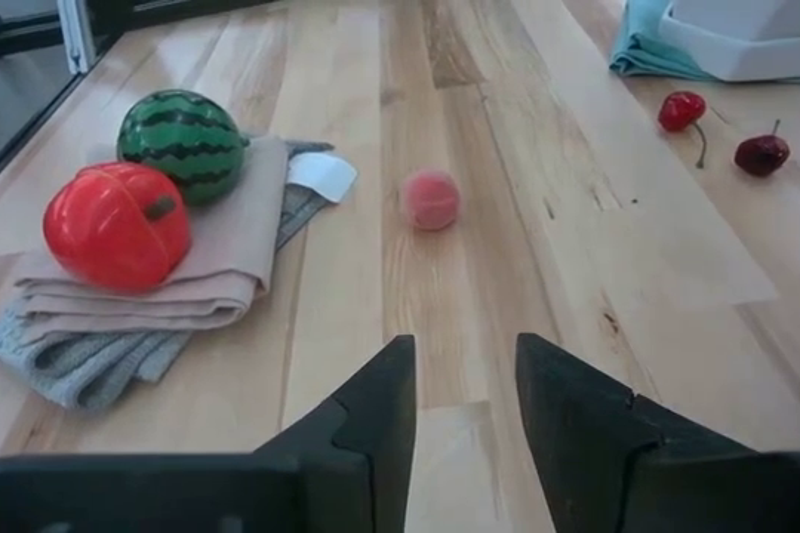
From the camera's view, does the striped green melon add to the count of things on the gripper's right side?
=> no
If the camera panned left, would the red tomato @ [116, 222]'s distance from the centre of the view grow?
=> no
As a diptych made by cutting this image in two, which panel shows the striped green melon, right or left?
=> left
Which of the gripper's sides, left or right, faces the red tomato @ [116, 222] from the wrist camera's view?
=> left
